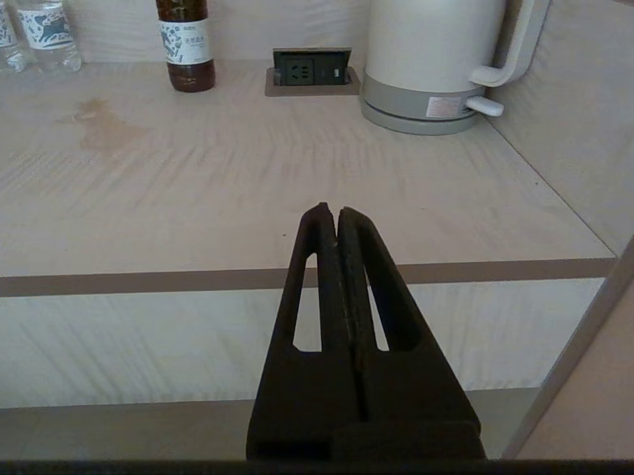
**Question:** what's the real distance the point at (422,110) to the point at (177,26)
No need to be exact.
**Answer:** It's about 326 millimetres.

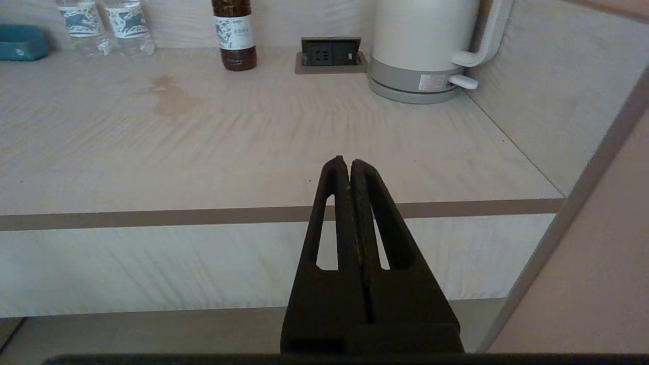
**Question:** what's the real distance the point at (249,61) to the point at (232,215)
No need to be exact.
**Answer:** It's about 358 millimetres.

